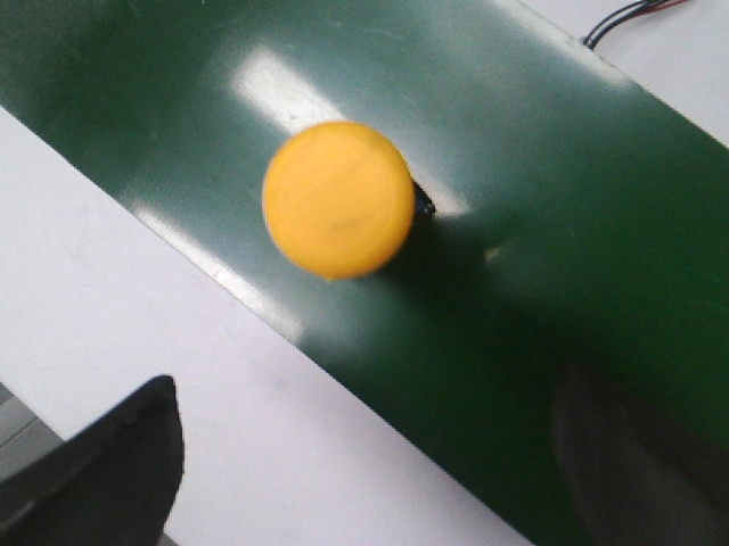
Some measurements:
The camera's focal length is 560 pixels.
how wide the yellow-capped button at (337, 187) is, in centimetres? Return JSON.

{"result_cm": 3.2}

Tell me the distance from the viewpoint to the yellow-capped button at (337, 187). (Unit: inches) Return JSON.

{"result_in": 4.5}

